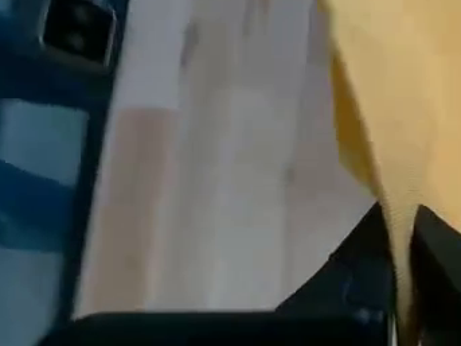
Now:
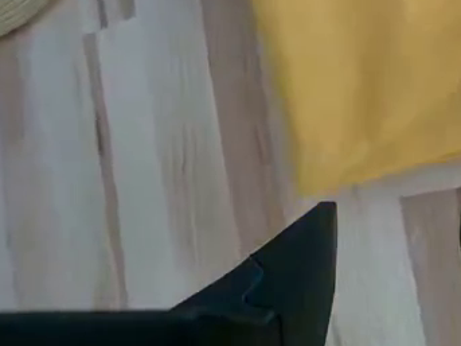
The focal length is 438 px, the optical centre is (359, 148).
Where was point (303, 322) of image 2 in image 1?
on the gripper
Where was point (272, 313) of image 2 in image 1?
on the gripper
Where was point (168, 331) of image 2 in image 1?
on the gripper
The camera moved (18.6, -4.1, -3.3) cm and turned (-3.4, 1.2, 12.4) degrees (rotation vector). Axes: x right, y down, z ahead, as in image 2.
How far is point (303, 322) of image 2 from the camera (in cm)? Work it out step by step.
Match in image 1: it moves with the camera, so can't triangulate
Depth by eye ≈ 6.8 cm
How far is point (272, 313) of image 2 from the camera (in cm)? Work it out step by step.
Match in image 1: it moves with the camera, so can't triangulate
Depth by eye ≈ 5.6 cm
